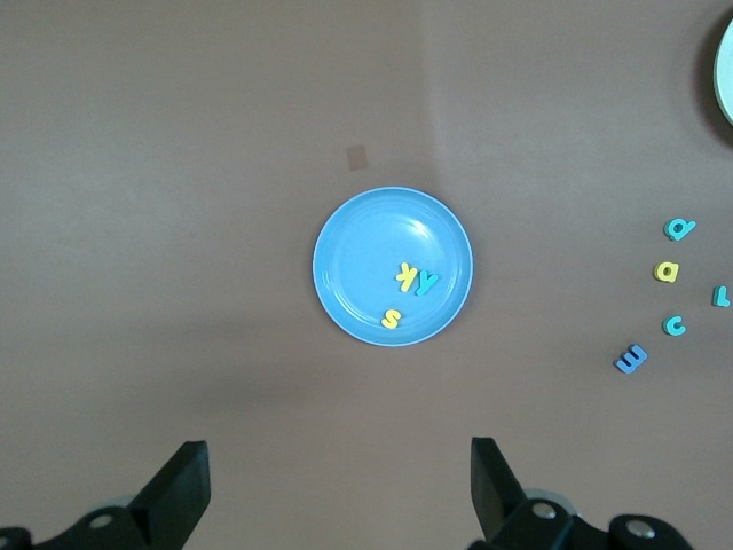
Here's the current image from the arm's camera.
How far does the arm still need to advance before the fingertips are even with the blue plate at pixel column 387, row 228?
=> Approximately 40.6 centimeters
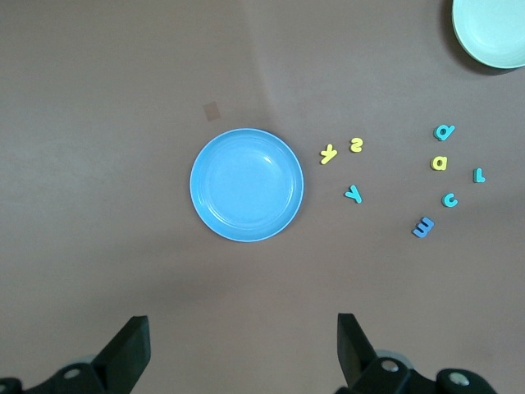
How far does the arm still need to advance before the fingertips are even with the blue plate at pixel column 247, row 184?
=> Approximately 41.2 centimeters
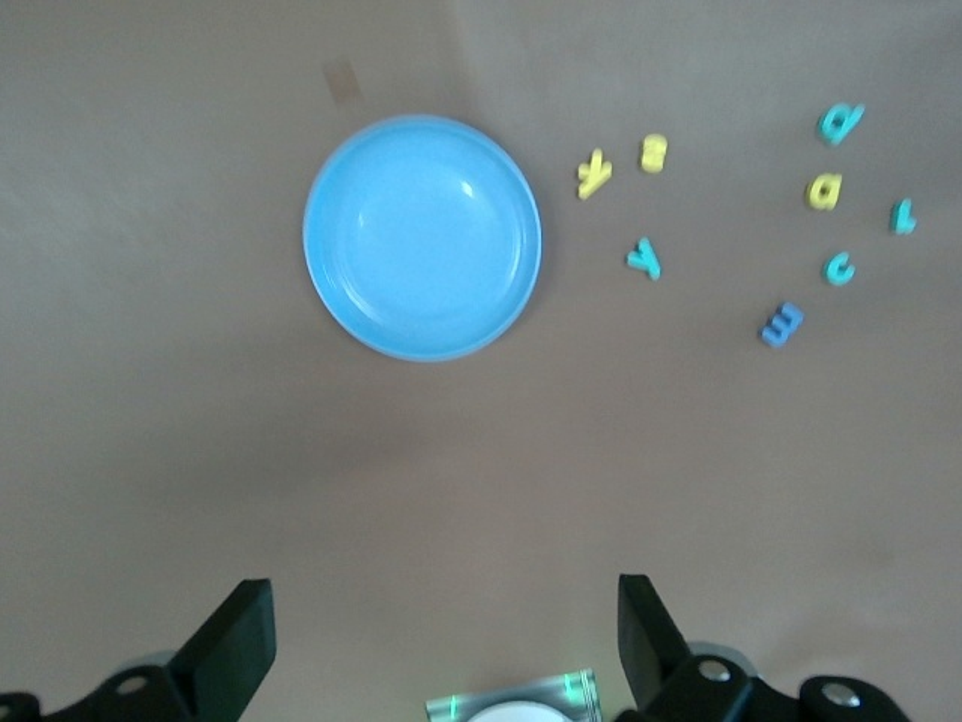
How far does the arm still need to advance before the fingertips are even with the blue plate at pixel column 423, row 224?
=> Approximately 34.8 centimeters
